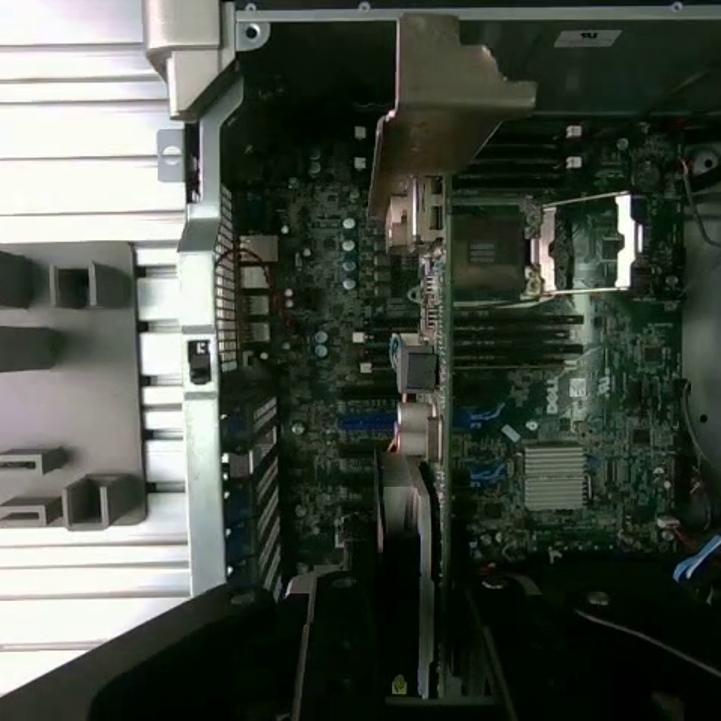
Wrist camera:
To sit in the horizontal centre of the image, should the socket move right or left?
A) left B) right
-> A
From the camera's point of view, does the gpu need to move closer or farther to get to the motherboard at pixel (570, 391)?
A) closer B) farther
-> B
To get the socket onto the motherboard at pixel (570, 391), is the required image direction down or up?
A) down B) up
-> A
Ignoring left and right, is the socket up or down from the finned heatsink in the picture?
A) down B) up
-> B
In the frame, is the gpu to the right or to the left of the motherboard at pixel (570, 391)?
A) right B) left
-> B
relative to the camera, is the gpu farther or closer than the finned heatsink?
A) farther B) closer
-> B
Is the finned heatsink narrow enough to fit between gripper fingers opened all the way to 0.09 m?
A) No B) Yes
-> B
